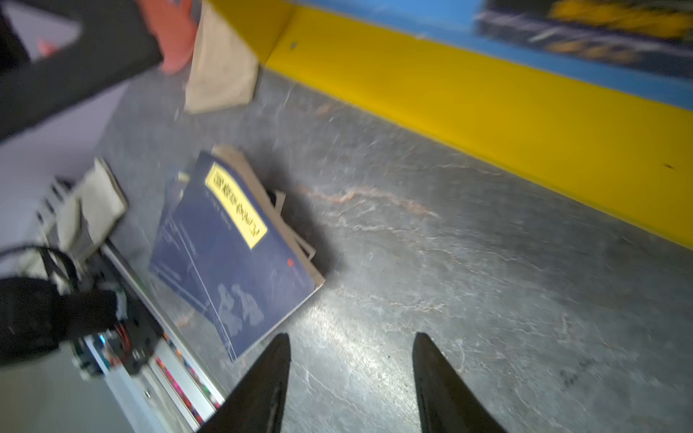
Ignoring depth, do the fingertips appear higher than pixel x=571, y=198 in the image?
no

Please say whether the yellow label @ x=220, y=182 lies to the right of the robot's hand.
no

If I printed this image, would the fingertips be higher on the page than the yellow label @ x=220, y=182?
no

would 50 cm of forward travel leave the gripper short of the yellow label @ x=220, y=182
no

